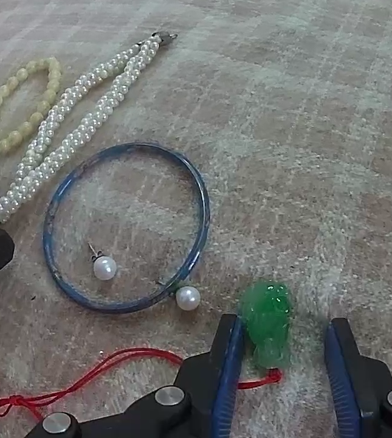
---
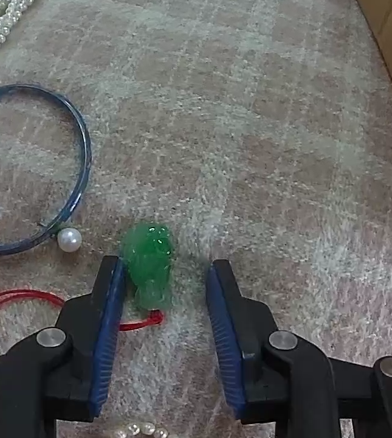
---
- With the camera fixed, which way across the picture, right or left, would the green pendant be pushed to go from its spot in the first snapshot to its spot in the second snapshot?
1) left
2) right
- 1
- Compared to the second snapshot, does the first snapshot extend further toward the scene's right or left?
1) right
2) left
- 2
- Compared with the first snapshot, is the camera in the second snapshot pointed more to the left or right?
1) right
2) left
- 1
